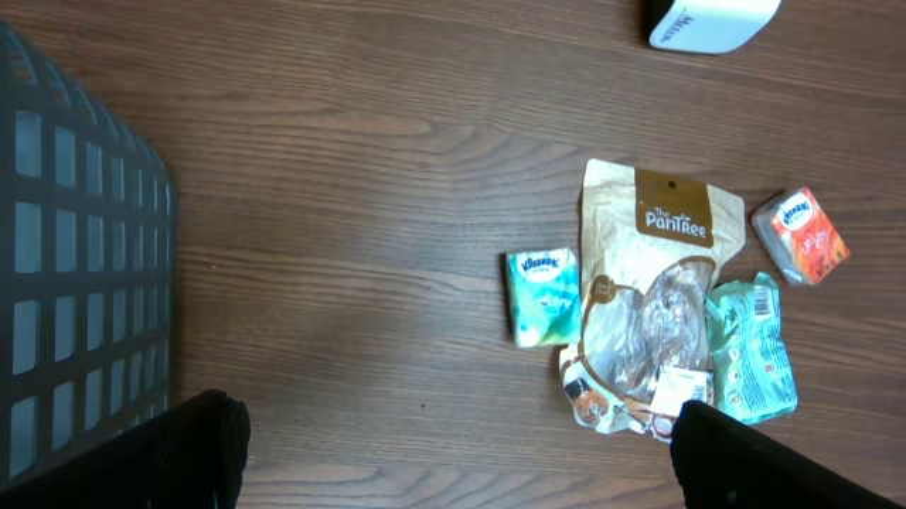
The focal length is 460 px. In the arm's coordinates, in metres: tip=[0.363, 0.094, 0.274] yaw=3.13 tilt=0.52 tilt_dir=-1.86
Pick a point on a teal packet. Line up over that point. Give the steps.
Teal packet: at (756, 396)
Spot straight below the gripper: (400, 312)
Offset right in the image: about 0.299 m
Offset up in the image: about -0.071 m
Image right, in the arm's axes = (cos(yaw), sin(yaw)) = (cos(3.13), sin(3.13)) = (-1.000, 0.012)
Image up, in the arm's axes = (-sin(yaw), cos(yaw)) = (-0.012, -1.000)
Move = offset right * image right + offset up * image up = 0.299 * (-1.000, 0.012) + (-0.071) * (-0.012, -1.000) = (-0.298, 0.075) m
Goal = tip + move = (0.363, 0.094) + (-0.298, 0.075) = (0.065, 0.169) m
Length of the move = sqrt((-0.298)^2 + 0.075^2) = 0.307 m
Already lined up (within 0.02 m)? 0.307 >= 0.02, so no
